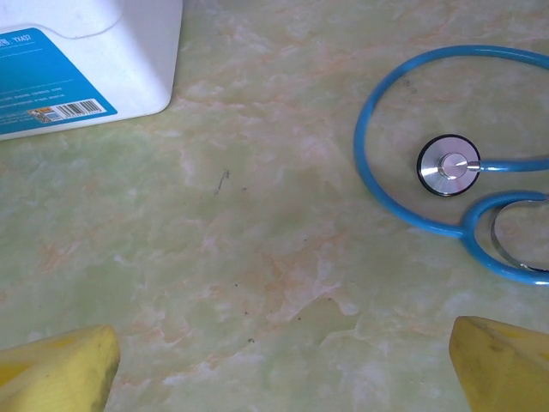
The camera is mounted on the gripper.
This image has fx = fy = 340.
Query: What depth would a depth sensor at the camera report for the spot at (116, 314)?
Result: about 10.2 in
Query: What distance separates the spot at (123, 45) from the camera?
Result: about 10.4 in
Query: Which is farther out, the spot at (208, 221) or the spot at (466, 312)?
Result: the spot at (208, 221)
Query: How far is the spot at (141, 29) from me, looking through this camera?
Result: about 11.1 in
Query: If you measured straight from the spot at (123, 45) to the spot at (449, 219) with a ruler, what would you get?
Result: about 11.3 in
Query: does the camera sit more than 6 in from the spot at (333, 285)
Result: yes
